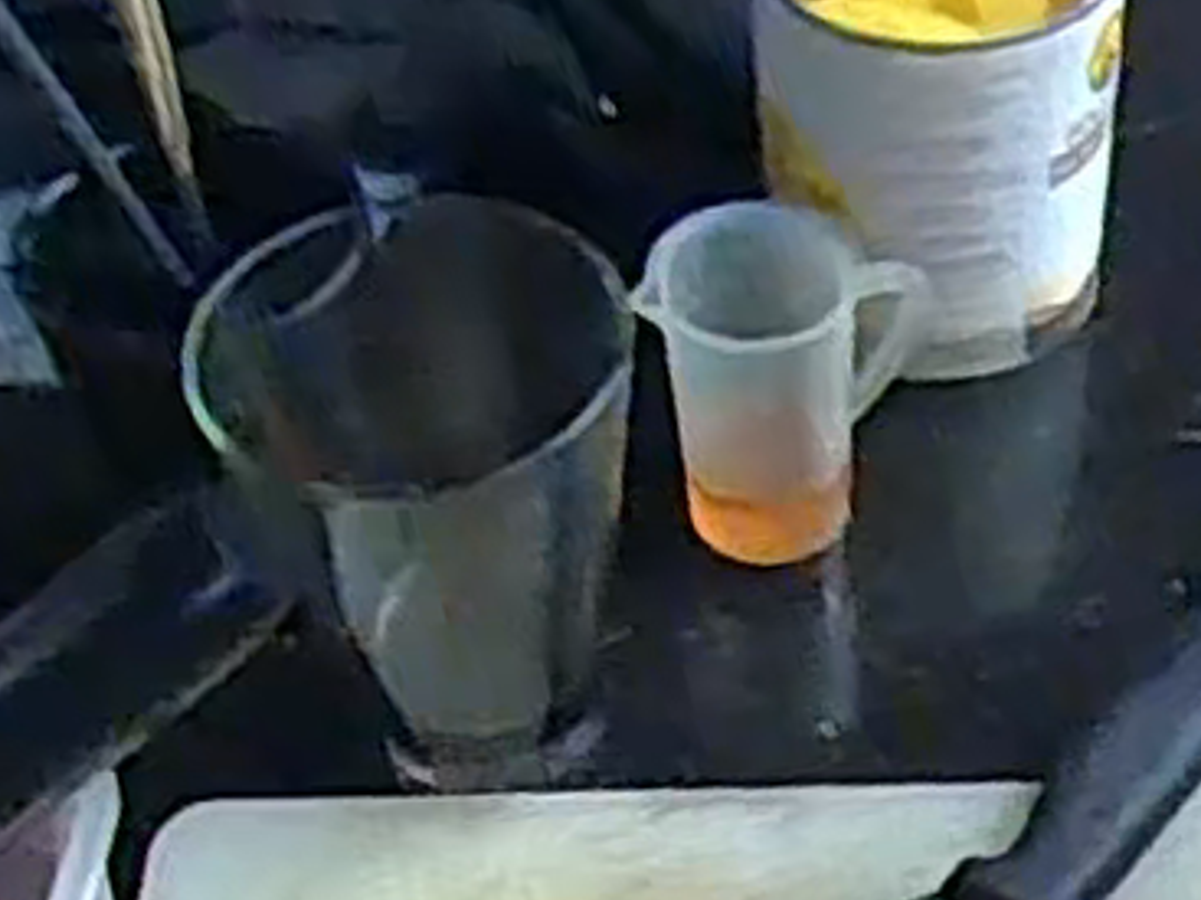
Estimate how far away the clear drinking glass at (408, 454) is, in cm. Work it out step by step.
Opposite edges: (442, 193), (442, 787)
Physical size ~ 13.7 cm
Apparent size = 787 - 193 = 594 px
Focal length ~ 2200 px
Distance from the camera = focal length * physical size / apparent size = 2200 * 13.7 / 594 = 50.7 cm
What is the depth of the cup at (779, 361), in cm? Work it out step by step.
Opposite edges: (774, 201), (774, 568)
Physical size ~ 9.5 cm
Apparent size = 568 - 201 = 367 px
Distance from the camera = focal length * physical size / apparent size = 2200 * 9.5 / 367 = 56.9 cm
